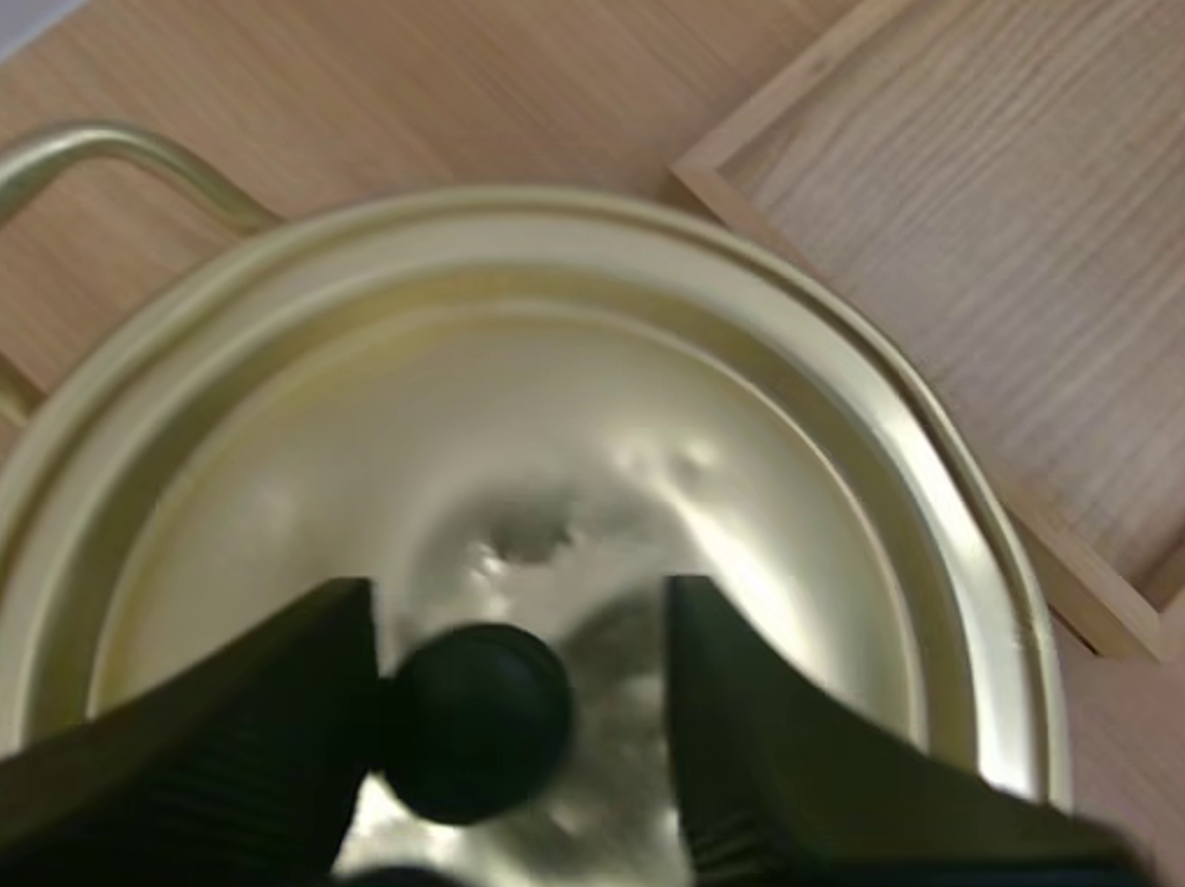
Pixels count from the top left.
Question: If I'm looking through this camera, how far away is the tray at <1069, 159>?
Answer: 24.2 cm

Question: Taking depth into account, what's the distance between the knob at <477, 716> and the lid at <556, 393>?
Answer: 5.8 cm

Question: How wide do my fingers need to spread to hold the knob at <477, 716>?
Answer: 2.5 cm

